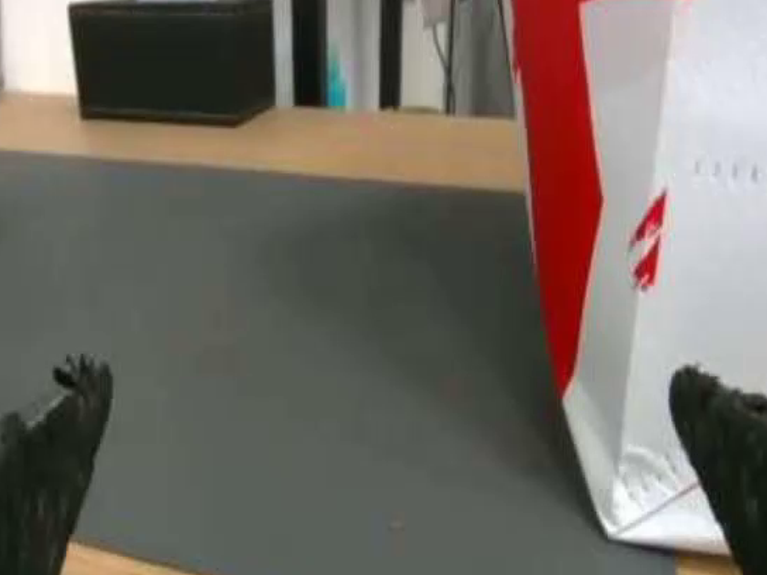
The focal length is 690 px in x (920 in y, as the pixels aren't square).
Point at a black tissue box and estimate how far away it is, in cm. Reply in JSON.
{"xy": [179, 61], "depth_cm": 75.0}
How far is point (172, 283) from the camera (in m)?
0.419
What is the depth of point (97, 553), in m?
0.244
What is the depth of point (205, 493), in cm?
26.4
